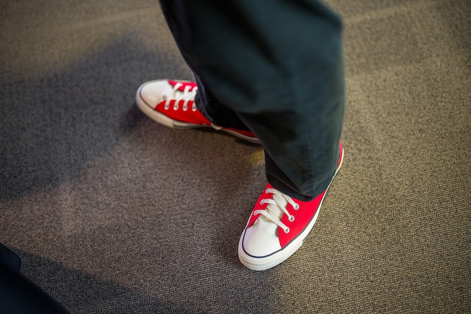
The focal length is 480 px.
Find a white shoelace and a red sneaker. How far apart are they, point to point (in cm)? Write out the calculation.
White shoelace: at (277, 208), depth ~ 81.1 cm
Red sneaker: at (277, 226), depth ~ 81.1 cm
Offset in the image plane ~ 3.0 cm
Depth offset = 81.1 - 81.1 = 0.0 cm
Straight-line distance = sqrt(offset in the image plane**2 + depth offset**2) = sqrt(3.0**2 + 0.0**2) = 3.0 cm
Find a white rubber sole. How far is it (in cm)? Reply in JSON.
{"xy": [179, 124], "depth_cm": 94.8}
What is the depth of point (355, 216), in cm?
83.8
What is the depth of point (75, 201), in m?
0.90
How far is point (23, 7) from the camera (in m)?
1.16
